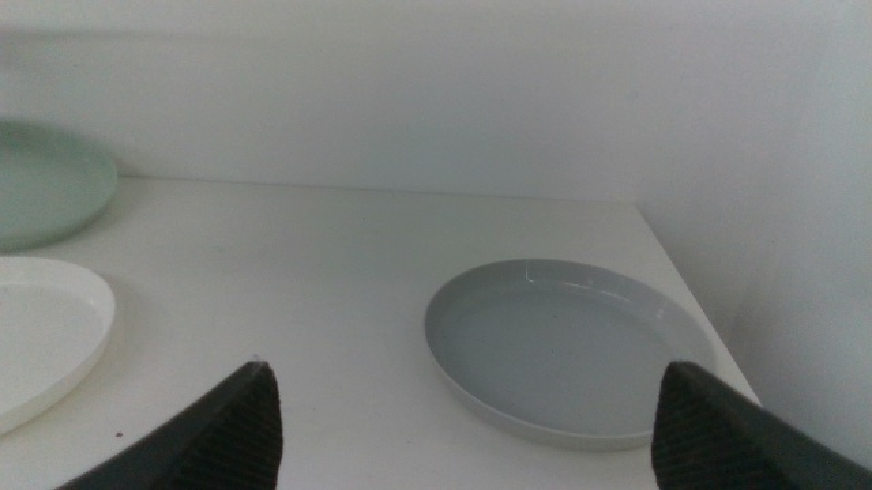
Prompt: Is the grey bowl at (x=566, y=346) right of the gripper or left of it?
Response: Right.

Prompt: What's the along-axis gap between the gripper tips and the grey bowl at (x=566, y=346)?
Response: 26.4 centimetres.

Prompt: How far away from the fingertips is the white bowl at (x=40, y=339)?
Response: 36.7 centimetres.

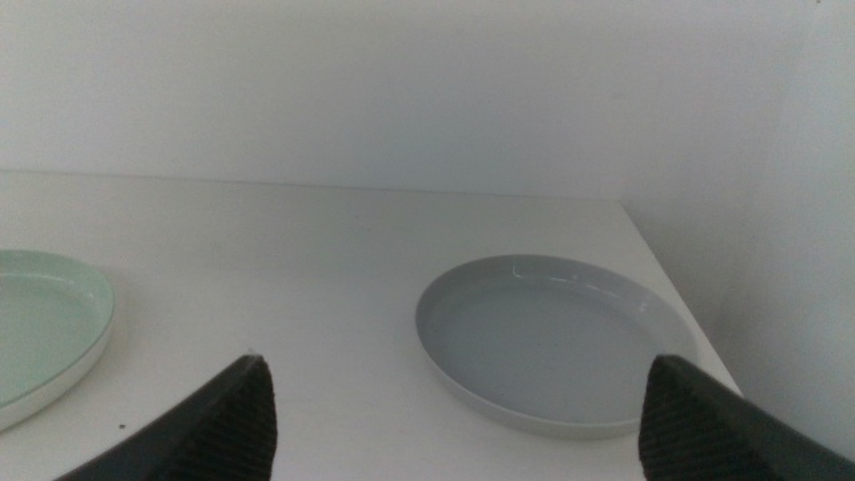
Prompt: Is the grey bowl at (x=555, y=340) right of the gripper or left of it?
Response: Right.

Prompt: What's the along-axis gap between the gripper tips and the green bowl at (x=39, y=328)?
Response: 24.4 centimetres.

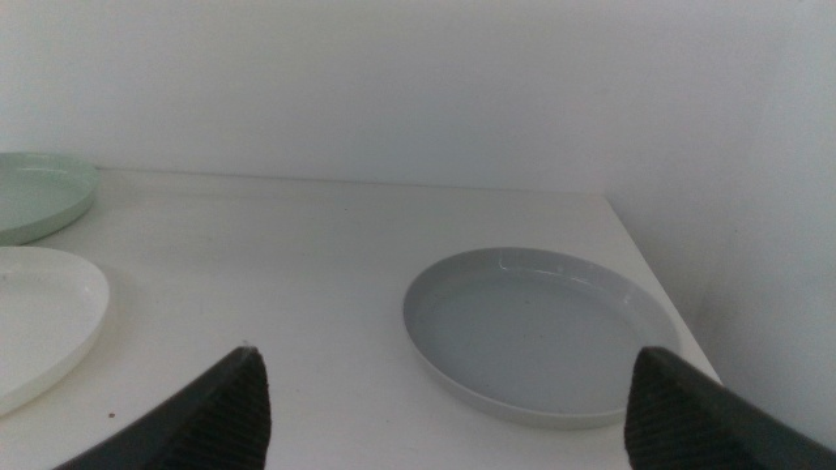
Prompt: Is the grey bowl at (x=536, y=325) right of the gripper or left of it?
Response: Right.

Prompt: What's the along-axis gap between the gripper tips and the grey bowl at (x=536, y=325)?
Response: 27.2 centimetres.

